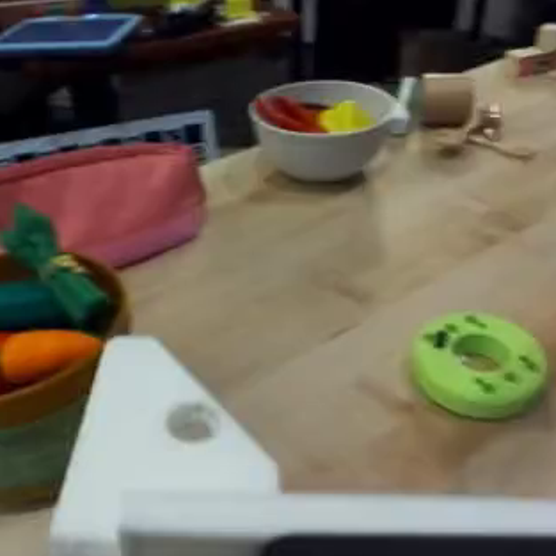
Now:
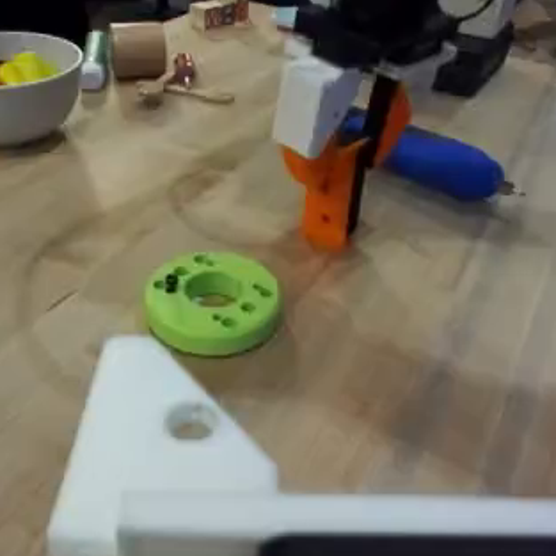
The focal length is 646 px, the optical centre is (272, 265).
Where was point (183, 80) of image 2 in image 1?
[485, 132]
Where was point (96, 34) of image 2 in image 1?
[409, 80]
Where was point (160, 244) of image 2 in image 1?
[435, 296]
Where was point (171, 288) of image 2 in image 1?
[440, 343]
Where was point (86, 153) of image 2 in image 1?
[382, 196]
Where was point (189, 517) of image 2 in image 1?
on the gripper
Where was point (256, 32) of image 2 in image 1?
out of view
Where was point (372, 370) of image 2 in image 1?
out of view
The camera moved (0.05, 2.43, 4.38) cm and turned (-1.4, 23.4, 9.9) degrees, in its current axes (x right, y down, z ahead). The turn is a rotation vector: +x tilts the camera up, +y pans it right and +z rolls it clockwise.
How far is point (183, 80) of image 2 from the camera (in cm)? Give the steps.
Same point in image 1: (485, 132)
Lens distortion: small
Without the rotation = (485, 132) rotated by (1.4, -23.4, -9.9) degrees = (189, 110)
Shift in y = 110 - 80 = 30 px
Pixels from centre = 110 - 265 = -155 px
Depth = (focal length * move down - pixels from centre * move ahead) / shift = (646 * 2.43 - (-155) * 4.38) / 30 = (1569.78 - (-678.9)) / 30 = 2248.68 / 30 = 75.0 cm
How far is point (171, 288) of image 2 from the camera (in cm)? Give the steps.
Same point in image 1: (440, 343)
Lens distortion: small
Without the rotation = (440, 343) rotated by (1.4, -23.4, -9.9) degrees = (182, 319)
Shift in y = 319 - 288 = 31 px
Pixels from centre = 319 - 265 = 54 px
Depth = (focal length * move down - pixels from centre * move ahead) / shift = (646 * 2.43 - 54 * 4.38) / 31 = (1569.78 - 236.52) / 31 = 1333.26 / 31 = 43.0 cm
